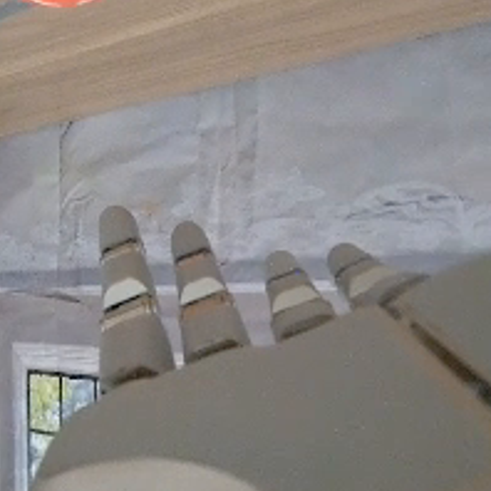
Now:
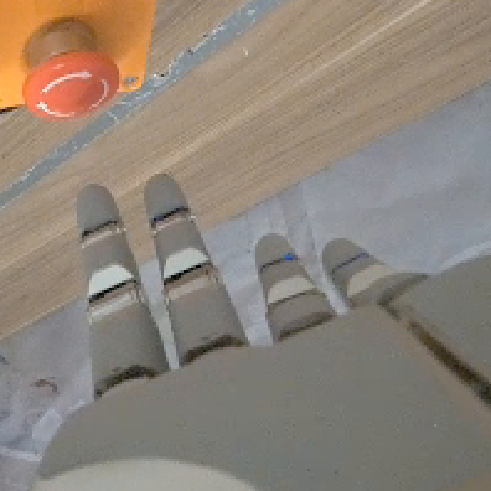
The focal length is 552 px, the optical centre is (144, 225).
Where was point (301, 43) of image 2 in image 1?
out of view
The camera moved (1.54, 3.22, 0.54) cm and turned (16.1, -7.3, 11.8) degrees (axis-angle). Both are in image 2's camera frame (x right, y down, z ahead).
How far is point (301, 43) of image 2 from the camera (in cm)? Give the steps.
In image 1: out of view, so can't triangulate
Depth by eye ≈ 37.1 cm
